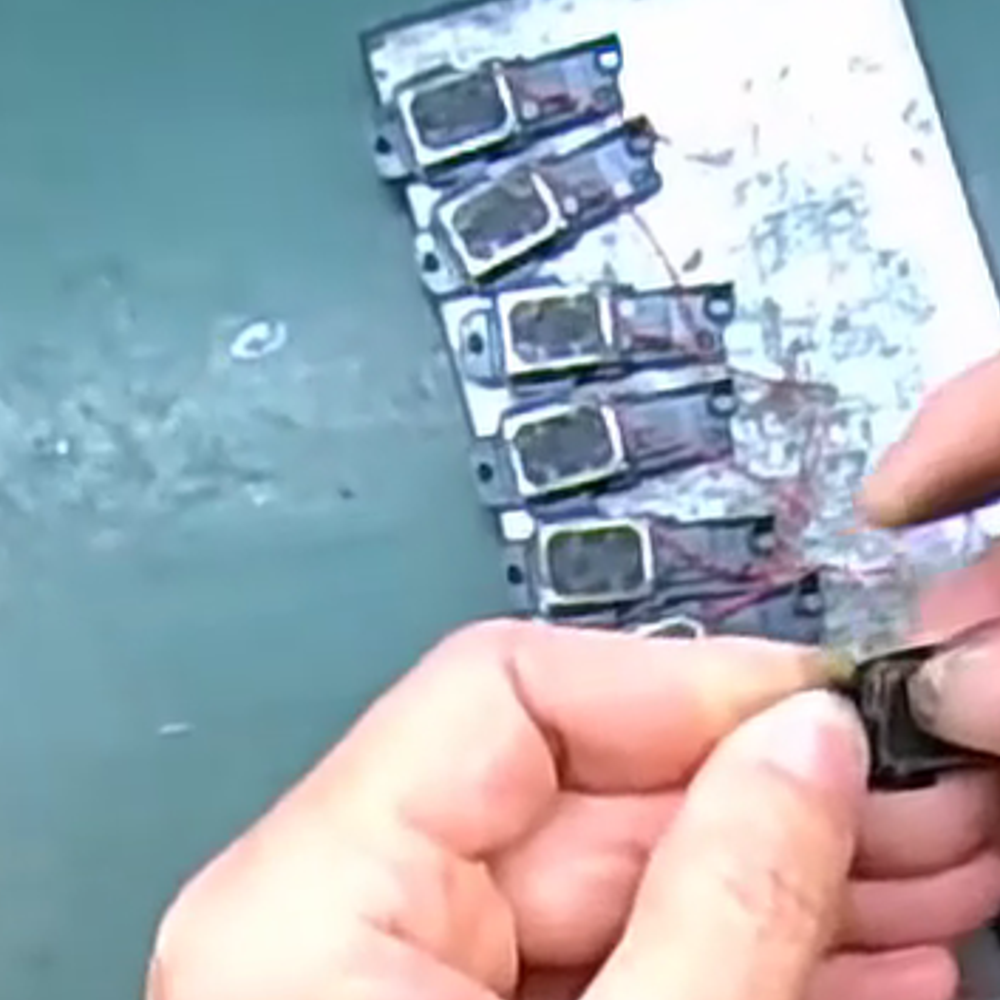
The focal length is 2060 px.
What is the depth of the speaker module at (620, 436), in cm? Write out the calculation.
Edges: (475, 471), (735, 411)
True span ~ 3.9 cm
Span in pixels = sqrt((735 - 475)**2 + (471 - 411)**2) = 267 px
Depth = focal length * true span / span in pixels = 2060 * 3.9 / 267 = 30.1 cm
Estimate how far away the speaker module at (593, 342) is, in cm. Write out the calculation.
Edges: (452, 347), (735, 312)
True span ~ 4.2 cm
Span in pixels = sqrt((735 - 452)**2 + (347 - 312)**2) = 285 px
Depth = focal length * true span / span in pixels = 2060 * 4.2 / 285 = 30.4 cm
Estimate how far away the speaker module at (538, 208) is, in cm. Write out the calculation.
Edges: (419, 263), (658, 141)
True span ~ 4.0 cm
Span in pixels = sqrt((658 - 419)**2 + (263 - 141)**2) = 268 px
Depth = focal length * true span / span in pixels = 2060 * 4.0 / 268 = 30.7 cm
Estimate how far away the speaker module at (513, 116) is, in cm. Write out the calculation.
Edges: (375, 141), (622, 71)
True span ~ 3.9 cm
Span in pixels = sqrt((622 - 375)**2 + (141 - 71)**2) = 257 px
Depth = focal length * true span / span in pixels = 2060 * 3.9 / 257 = 31.3 cm
